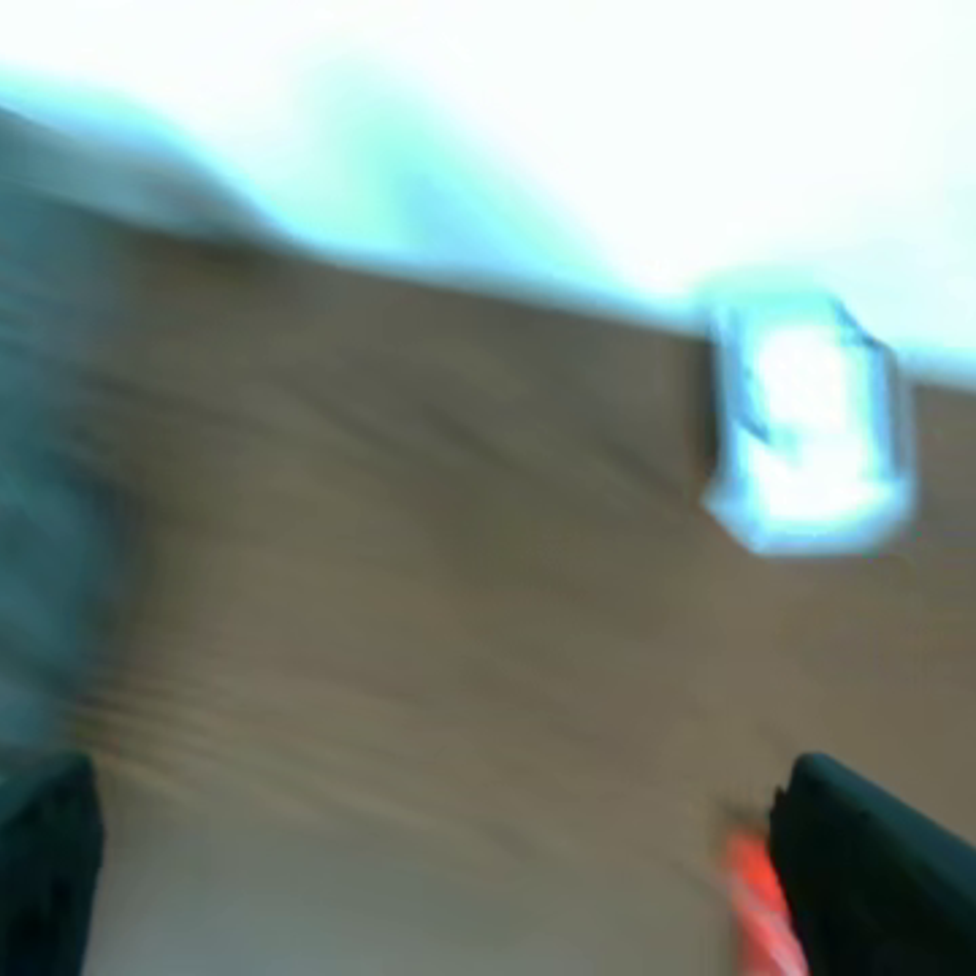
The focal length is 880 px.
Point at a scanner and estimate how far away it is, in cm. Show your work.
Location: (803, 421)
Opposite edges: (811, 291), (811, 554)
Size in pixels = 554 − 291 = 263 px
Real size ≈ 16.0 cm
Distance from the camera = focal length × real size ÷ size in pixels = 880 × 16.0 ÷ 263 = 53.5 cm
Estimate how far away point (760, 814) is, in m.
0.479
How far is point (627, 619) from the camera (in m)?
0.513
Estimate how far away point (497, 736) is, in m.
0.481
